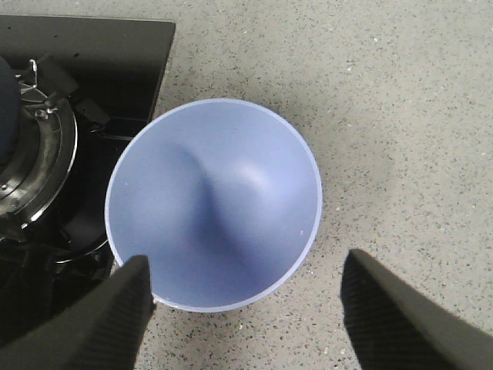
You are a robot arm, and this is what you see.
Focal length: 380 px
The light blue bowl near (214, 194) lies roughly 208 mm from the fingertips.
